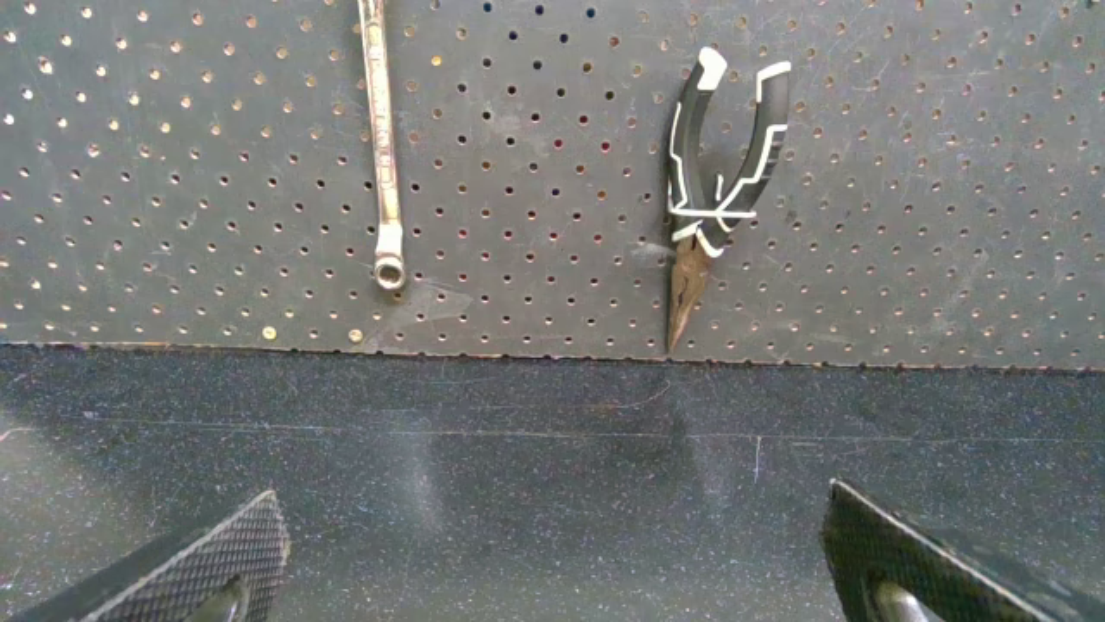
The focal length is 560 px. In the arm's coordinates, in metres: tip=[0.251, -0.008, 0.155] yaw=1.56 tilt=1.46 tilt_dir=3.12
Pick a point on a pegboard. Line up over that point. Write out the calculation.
Pegboard: pixel (915, 258)
Where the gripper would land: below the image
Gap right in the image: about 0.217 m
Gap up in the image: about 0.252 m
Image right, in the arm's axes = (cos(yaw), sin(yaw)) = (cos(1.56), sin(1.56)) = (0.011, 1.000)
Image up, in the arm's axes = (-sin(yaw), cos(yaw)) = (-1.000, 0.011)
Move = gap right * image right + gap up * image up = 0.217 * (0.011, 1.000) + 0.252 * (-1.000, 0.011) = (-0.250, 0.220) m
Goal = tip + move = (0.251, -0.008) + (-0.250, 0.220) = (0.001, 0.212) m
Distance to move = sqrt((-0.250)^2 + 0.220^2) = 0.333 m
Lined up to begin with (within 0.02 m)? 0.333 >= 0.02, so no
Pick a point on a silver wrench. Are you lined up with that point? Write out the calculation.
Silver wrench: pixel (389, 270)
Where the gripper would land: below the image
Gap right in the image: about -0.094 m
Gap up in the image: about 0.214 m
Image right, in the arm's axes = (cos(yaw), sin(yaw)) = (cos(1.56), sin(1.56)) = (0.011, 1.000)
Image up, in the arm's axes = (-sin(yaw), cos(yaw)) = (-1.000, 0.011)
Move = gap right * image right + gap up * image up = -0.094 * (0.011, 1.000) + 0.214 * (-1.000, 0.011) = (-0.215, -0.092) m
Goal = tip + move = (0.251, -0.008) + (-0.215, -0.092) = (0.036, -0.100) m
Distance to move = sqrt((-0.215)^2 + (-0.092)^2) = 0.234 m
Lined up (within 0.02 m)? 0.234 >= 0.02, so no
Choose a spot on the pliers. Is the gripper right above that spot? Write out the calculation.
Pliers: pixel (703, 216)
Where the gripper would land: below the image
Gap right in the image: about 0.072 m
Gap up in the image: about 0.207 m
Image right, in the arm's axes = (cos(yaw), sin(yaw)) = (cos(1.56), sin(1.56)) = (0.011, 1.000)
Image up, in the arm's axes = (-sin(yaw), cos(yaw)) = (-1.000, 0.011)
Move = gap right * image right + gap up * image up = 0.072 * (0.011, 1.000) + 0.207 * (-1.000, 0.011) = (-0.206, 0.074) m
Goal = tip + move = (0.251, -0.008) + (-0.206, 0.074) = (0.045, 0.066) m
Distance to move = sqrt((-0.206)^2 + 0.074^2) = 0.219 m
Lined up (within 0.02 m)? 0.219 >= 0.02, so no
